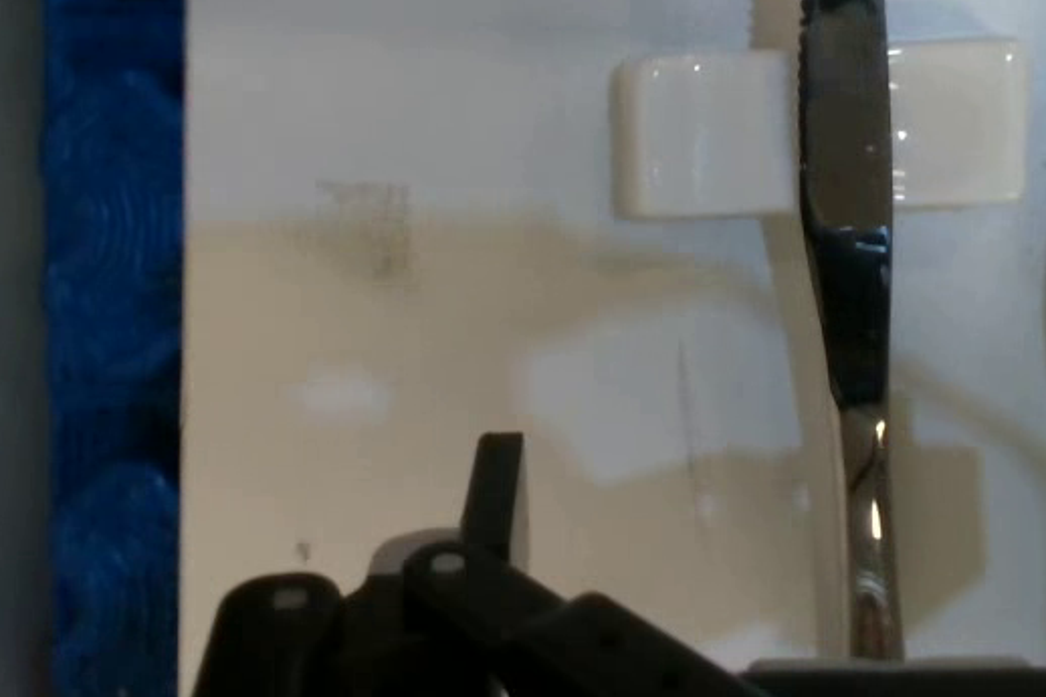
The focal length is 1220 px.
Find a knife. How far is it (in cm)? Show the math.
Location: (845, 130)
Edges: (803, 214), (891, 212)
Span in the image = √((891 - 803)² + (214 - 212)²) = 88 px
Actual span ≈ 1.6 cm
Distance from the camera = focal length × actual span / span in the image = 1220 × 1.6 / 88 = 22.2 cm
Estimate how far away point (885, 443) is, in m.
0.245
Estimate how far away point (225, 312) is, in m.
0.252
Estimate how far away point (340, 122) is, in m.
0.247
